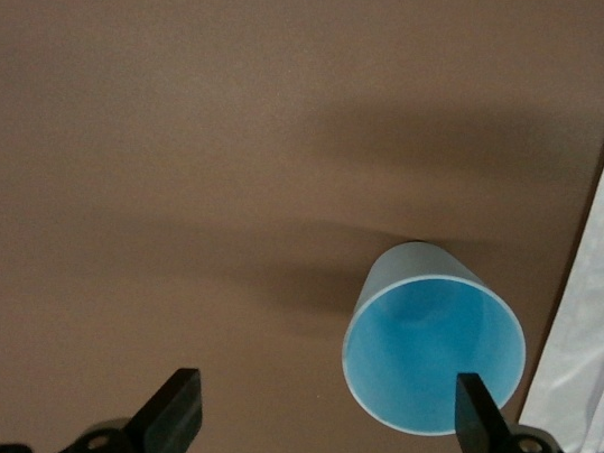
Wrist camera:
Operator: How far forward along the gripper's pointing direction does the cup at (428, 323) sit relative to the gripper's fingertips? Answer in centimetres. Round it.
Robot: 10
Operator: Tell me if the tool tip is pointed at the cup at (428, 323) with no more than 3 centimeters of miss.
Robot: nope
